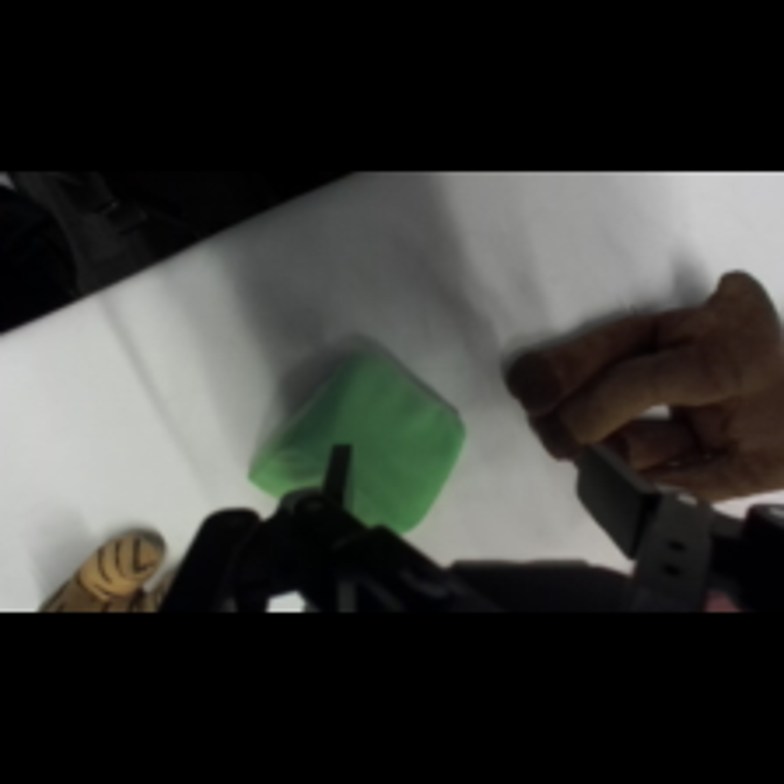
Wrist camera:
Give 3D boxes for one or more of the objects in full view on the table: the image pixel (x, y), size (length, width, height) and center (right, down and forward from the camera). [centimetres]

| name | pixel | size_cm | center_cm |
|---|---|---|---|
| green cube | [404, 439] | [9.6, 8.0, 4.7] | [-1.5, 3.3, 21.9] |

